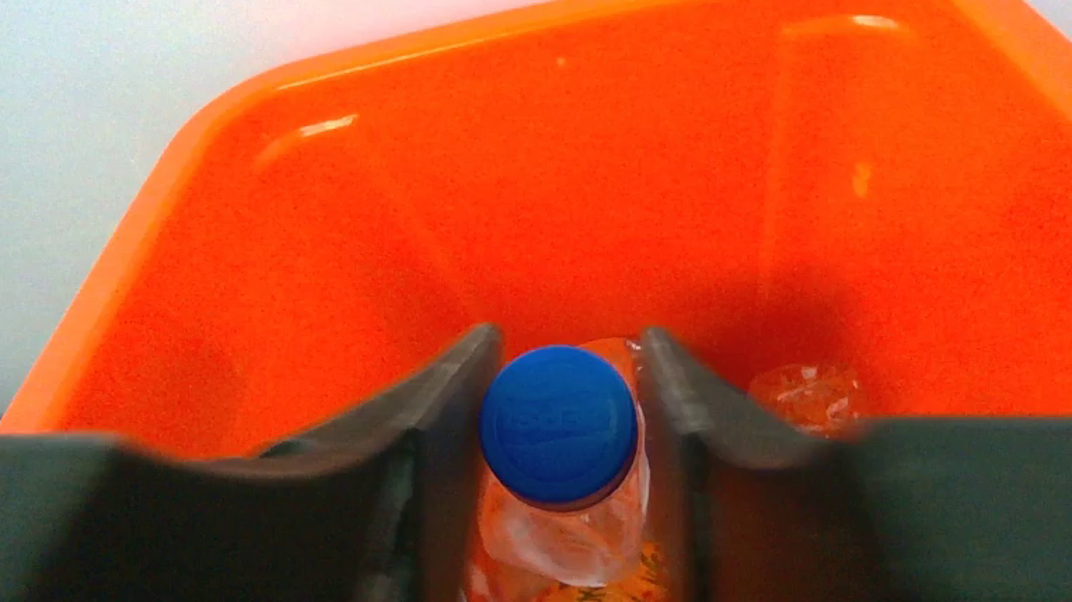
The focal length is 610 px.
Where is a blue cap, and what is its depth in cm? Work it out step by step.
Pixel: (557, 426)
Edges: (558, 346), (558, 507)
Size in pixels = 507 - 346 = 161 px
Physical size ~ 2.8 cm
Distance from the camera = focal length * physical size / size in pixels = 610 * 2.8 / 161 = 10.6 cm
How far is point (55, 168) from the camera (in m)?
0.289
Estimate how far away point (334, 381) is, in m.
0.261
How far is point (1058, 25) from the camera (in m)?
0.277
